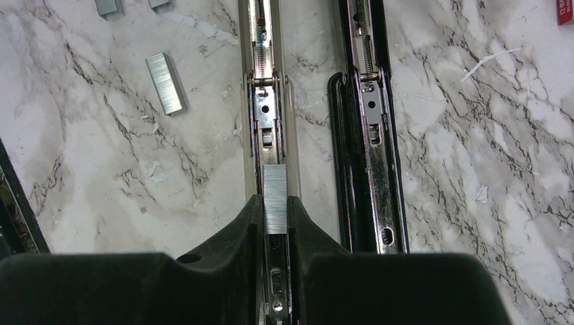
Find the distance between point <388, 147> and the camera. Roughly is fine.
16 centimetres

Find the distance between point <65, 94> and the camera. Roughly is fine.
19 centimetres

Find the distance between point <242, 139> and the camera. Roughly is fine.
18 centimetres

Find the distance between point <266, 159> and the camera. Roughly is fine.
16 centimetres

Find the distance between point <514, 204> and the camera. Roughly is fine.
18 centimetres

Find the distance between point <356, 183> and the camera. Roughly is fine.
16 centimetres

